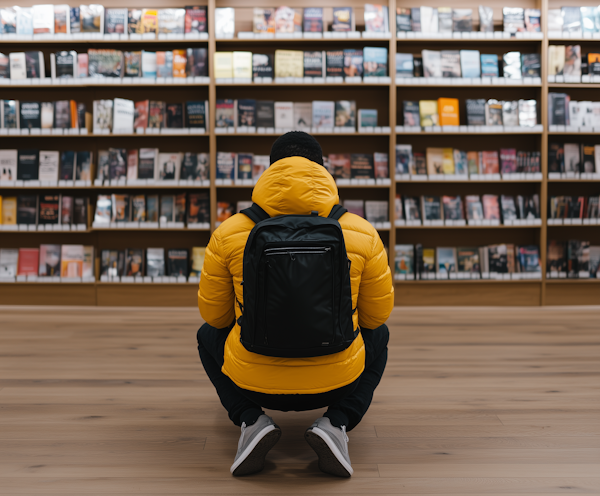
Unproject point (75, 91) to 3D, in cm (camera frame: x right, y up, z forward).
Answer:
(-189, 132, 426)

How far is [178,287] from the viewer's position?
13.4 ft

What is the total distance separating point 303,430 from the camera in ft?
5.86

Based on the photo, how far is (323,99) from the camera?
422 cm

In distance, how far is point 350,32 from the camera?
3965mm

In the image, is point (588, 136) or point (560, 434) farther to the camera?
point (588, 136)

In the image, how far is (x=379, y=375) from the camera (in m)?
1.65

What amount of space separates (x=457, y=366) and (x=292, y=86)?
2658 mm

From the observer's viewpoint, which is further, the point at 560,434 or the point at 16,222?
the point at 16,222

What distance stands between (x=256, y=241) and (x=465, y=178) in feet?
10.3

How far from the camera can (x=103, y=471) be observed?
4.93 feet

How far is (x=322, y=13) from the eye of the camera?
13.1 feet

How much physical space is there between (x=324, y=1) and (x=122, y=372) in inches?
131

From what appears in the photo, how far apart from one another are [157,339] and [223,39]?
7.74 feet

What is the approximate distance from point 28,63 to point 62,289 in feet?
5.99

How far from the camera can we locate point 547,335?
10.4 ft

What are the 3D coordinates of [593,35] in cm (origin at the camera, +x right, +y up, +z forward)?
(232, 168, 400)

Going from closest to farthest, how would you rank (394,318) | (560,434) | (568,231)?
(560,434) < (394,318) < (568,231)

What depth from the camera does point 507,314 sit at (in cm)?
378

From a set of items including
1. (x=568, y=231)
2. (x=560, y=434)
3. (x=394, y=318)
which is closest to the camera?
(x=560, y=434)

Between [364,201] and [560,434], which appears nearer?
[560,434]

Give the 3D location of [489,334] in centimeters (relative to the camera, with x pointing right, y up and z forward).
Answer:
(119, -54, 319)

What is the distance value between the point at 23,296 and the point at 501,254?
3.91 m
